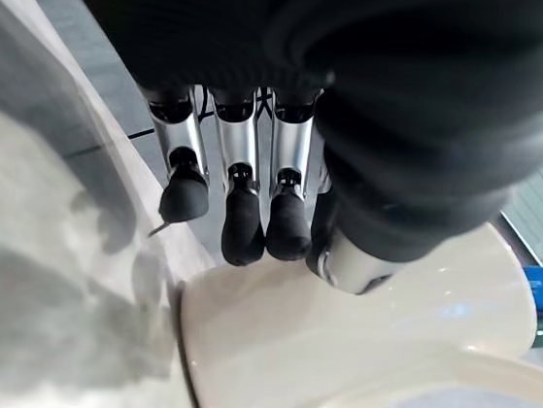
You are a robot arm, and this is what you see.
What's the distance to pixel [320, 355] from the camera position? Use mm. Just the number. 140
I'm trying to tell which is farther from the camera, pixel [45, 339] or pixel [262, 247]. pixel [262, 247]
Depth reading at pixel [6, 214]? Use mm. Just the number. 61
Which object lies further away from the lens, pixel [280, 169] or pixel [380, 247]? pixel [280, 169]
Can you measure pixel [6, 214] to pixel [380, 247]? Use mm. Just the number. 87
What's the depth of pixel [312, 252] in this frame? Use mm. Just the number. 118
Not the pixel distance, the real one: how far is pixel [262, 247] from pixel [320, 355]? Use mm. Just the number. 59
